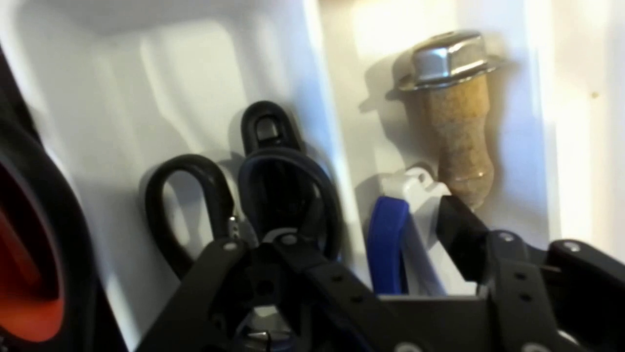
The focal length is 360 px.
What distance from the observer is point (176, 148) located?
0.526 ft

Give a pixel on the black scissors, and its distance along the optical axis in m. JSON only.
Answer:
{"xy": [218, 195], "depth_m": 0.147}

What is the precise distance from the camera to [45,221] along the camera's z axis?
10.6 centimetres

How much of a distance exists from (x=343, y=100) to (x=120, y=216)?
0.359ft

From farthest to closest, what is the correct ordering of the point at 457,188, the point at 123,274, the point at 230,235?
1. the point at 457,188
2. the point at 230,235
3. the point at 123,274

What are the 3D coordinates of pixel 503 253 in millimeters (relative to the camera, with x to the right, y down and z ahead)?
(58, 24, 111)

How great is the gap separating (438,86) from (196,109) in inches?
4.20

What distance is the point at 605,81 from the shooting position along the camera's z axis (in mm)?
210

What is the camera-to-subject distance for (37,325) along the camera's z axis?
0.419 ft

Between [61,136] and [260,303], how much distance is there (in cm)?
8.4

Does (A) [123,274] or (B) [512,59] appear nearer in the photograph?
(A) [123,274]

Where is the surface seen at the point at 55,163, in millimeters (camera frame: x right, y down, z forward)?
(-84, -4, 116)

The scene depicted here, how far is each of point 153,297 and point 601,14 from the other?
0.888 ft

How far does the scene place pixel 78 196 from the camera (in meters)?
0.118

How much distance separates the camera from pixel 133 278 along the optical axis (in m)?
0.136

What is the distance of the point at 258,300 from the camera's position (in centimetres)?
11.4

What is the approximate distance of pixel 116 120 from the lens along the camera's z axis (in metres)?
0.150

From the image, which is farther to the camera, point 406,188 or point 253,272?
point 406,188
